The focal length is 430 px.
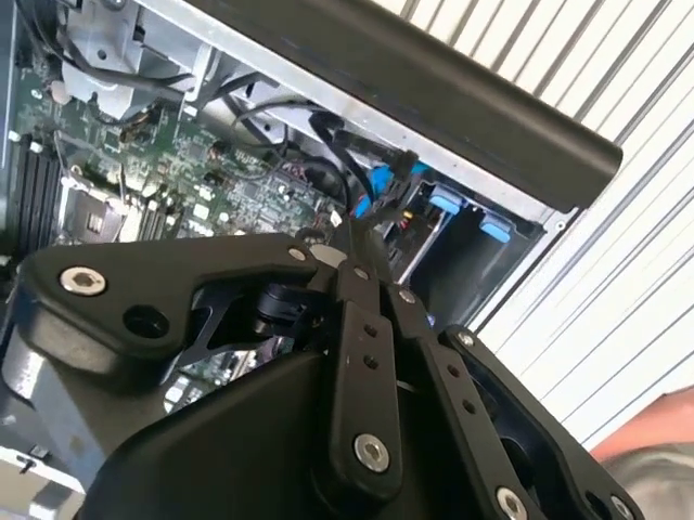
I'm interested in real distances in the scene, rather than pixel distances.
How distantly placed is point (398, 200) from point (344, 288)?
0.430ft

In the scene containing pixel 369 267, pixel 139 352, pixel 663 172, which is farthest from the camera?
pixel 663 172

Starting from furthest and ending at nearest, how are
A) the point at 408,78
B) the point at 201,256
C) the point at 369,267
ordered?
the point at 408,78, the point at 369,267, the point at 201,256

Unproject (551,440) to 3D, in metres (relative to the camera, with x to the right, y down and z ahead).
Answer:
(0.046, 0.040, 0.094)

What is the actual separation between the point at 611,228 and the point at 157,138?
410 millimetres

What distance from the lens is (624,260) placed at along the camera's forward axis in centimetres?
38.2

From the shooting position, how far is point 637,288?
1.286ft

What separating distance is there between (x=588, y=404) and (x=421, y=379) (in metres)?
0.461

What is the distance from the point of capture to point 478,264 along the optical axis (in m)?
0.288

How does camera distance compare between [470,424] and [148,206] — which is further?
[148,206]

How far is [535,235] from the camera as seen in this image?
22.5 cm

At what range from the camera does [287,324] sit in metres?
0.119

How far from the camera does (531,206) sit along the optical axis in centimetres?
21.1

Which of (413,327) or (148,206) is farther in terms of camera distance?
(148,206)

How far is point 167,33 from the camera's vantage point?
0.876 ft

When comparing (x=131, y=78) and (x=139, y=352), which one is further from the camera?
(x=131, y=78)

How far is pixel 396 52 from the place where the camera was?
0.626 ft

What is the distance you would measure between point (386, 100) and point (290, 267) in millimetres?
119

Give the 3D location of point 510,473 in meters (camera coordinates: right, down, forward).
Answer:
(0.029, 0.038, 0.075)

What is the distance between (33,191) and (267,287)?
0.438 meters

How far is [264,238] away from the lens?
118 mm

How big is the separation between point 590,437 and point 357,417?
53.0 cm

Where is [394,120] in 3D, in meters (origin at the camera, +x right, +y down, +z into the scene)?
(0.023, -0.065, 0.203)
